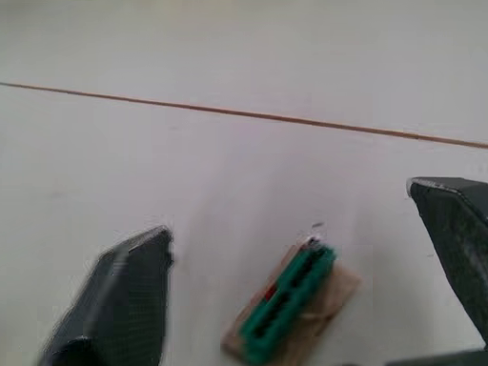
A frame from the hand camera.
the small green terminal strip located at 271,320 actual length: 0.05 m.
